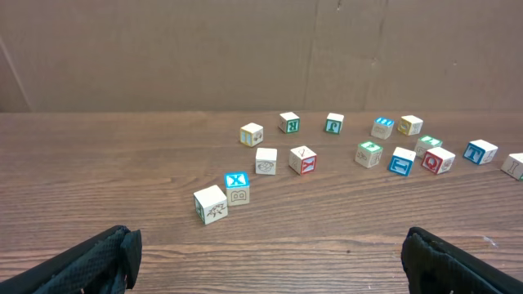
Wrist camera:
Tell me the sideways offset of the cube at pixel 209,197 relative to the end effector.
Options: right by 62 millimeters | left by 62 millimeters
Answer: left by 62 millimeters
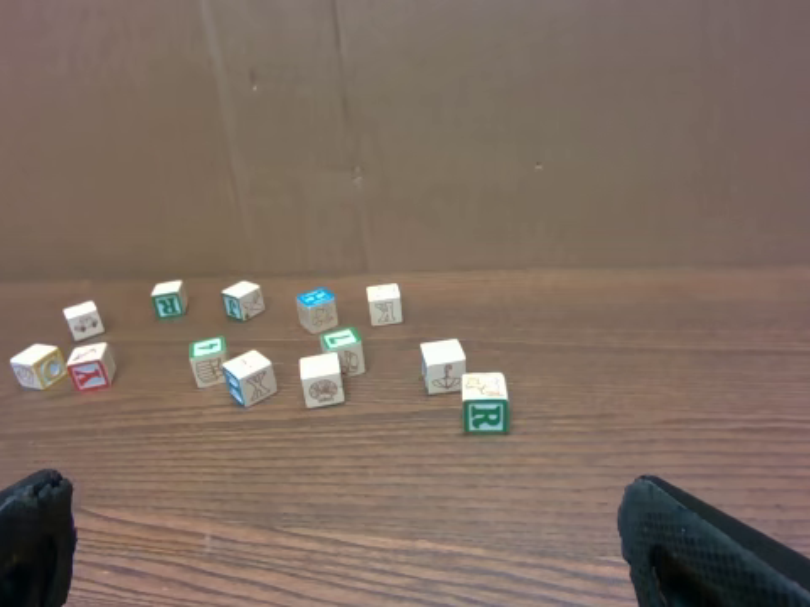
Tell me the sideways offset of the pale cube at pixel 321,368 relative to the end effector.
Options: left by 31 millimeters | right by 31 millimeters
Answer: left by 31 millimeters
